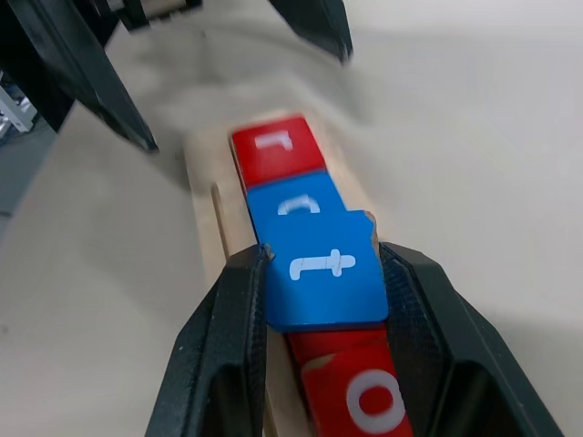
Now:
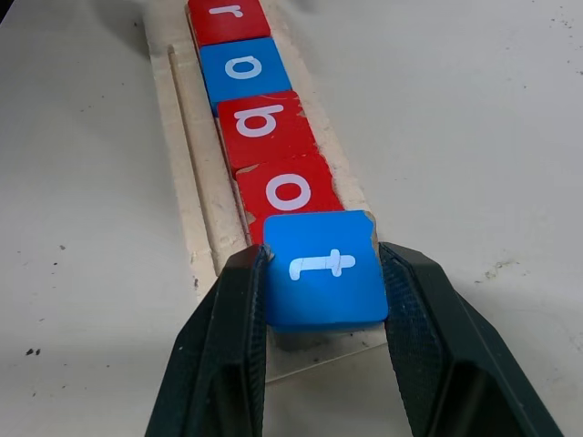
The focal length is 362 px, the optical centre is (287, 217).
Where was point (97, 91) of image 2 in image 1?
[133, 240]
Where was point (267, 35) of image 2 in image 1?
[320, 167]
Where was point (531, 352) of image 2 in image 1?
out of view
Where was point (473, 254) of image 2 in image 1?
out of view
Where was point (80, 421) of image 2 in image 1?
out of view
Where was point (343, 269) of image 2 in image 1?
moved
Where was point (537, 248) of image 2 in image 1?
out of view
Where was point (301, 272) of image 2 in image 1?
moved
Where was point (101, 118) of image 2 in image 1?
[138, 276]
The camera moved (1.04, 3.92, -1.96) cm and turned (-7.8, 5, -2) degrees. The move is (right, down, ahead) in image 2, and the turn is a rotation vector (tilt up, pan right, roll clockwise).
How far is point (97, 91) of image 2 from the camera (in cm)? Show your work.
Match in image 1: (133, 240)
Lens distortion: small
With the camera's turn undone = (133, 240) rotated by (7.8, -5, 2) degrees = (94, 184)
Shift in y = 184 - 91 = 93 px
Pixels from centre = 184 - 217 = -33 px
Depth = (focal length * move down - pixels from centre * move ahead) / shift = (362 * 3.92 - (-33) * (-1.96)) / 93 = (1419.04 - 64.68) / 93 = 1354.36 / 93 = 14.6 cm
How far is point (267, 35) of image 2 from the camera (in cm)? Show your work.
Match in image 1: (320, 167)
Lens distortion: small
With the camera's turn undone = (320, 167) rotated by (7.8, -5, 2) degrees = (291, 116)
Shift in y = 116 - 35 = 81 px
Pixels from centre = 116 - 217 = -101 px
Depth = (focal length * move down - pixels from centre * move ahead) / shift = (362 * 3.92 - (-101) * (-1.96)) / 81 = (1419.04 - 197.96) / 81 = 1221.08 / 81 = 15.1 cm
